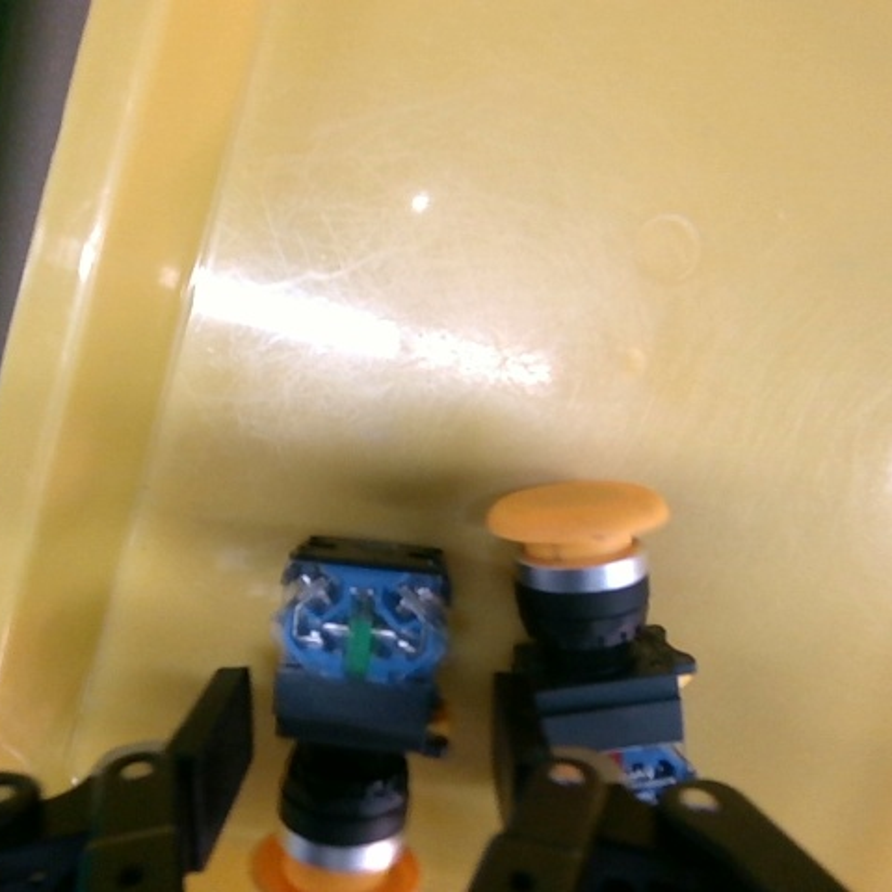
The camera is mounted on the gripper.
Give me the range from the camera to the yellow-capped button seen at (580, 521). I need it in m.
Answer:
about 0.154 m
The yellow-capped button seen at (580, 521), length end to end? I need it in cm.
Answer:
about 3.9 cm
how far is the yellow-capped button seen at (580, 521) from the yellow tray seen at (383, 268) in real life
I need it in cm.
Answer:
about 7.5 cm
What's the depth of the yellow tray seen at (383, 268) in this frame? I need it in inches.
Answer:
about 6.8 in
